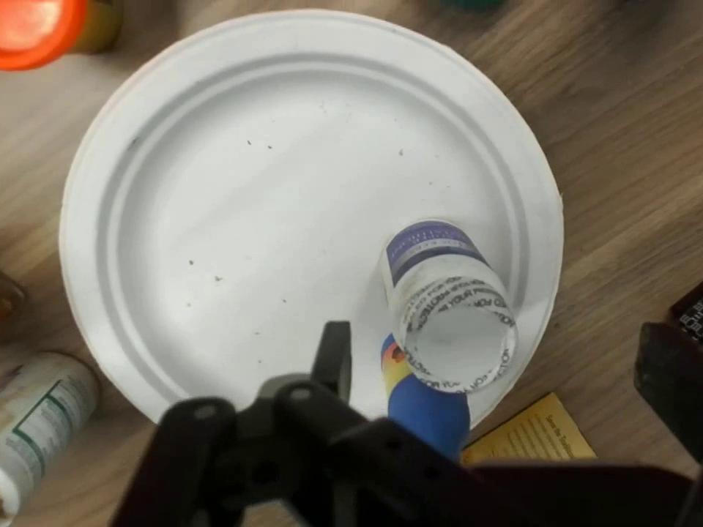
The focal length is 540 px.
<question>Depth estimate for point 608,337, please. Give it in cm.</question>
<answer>27.6 cm</answer>
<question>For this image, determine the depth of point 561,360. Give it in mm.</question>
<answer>280 mm</answer>
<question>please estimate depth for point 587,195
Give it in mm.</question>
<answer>249 mm</answer>
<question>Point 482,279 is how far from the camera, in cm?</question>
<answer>18.5 cm</answer>
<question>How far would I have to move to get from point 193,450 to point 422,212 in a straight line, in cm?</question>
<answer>17.4 cm</answer>
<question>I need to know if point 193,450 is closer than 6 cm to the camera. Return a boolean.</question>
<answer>False</answer>
